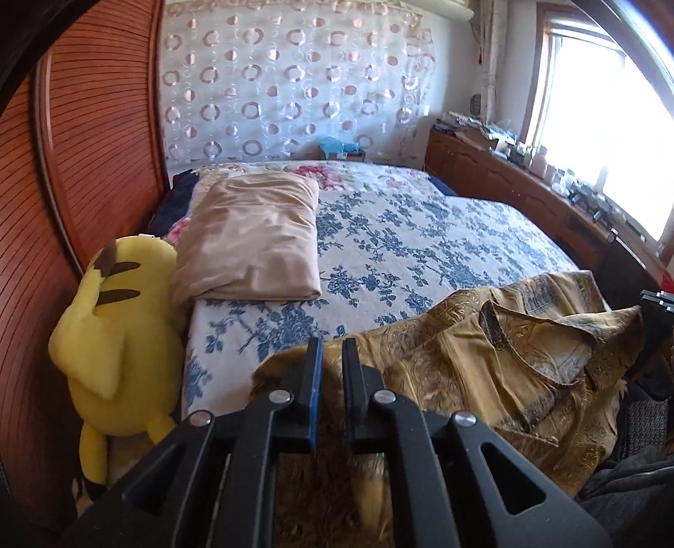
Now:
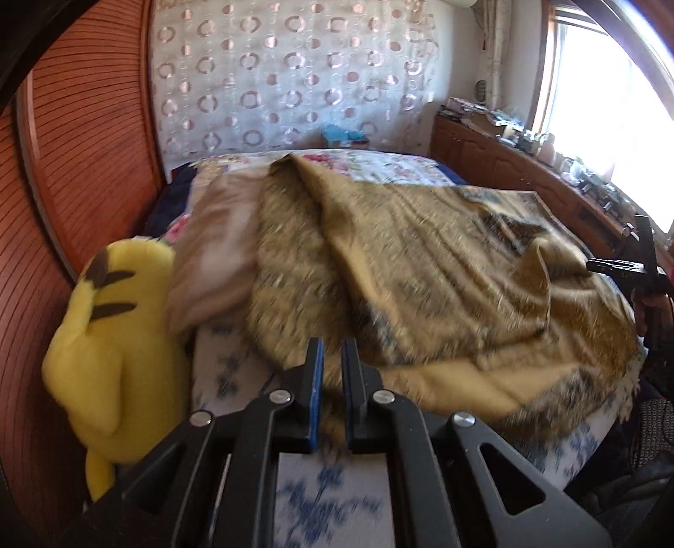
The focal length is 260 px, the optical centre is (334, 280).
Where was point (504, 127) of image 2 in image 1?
[497, 140]
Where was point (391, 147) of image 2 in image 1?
[385, 160]
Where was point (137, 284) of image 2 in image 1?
[141, 275]
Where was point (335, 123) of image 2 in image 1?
[332, 136]
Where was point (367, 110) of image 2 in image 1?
[364, 123]
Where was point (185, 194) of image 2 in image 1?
[186, 199]
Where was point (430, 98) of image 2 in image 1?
[425, 112]
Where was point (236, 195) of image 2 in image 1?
[235, 197]
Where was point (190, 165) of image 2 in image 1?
[191, 171]
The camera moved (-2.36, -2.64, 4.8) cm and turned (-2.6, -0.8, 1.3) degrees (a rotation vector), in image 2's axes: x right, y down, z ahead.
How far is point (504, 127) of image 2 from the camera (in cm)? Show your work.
In image 1: (497, 140)
Lens distortion: too large to triangulate
Depth ≈ 129.4 cm
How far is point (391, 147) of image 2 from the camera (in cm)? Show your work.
In image 1: (385, 160)
Lens distortion: too large to triangulate
Depth ≈ 201.2 cm
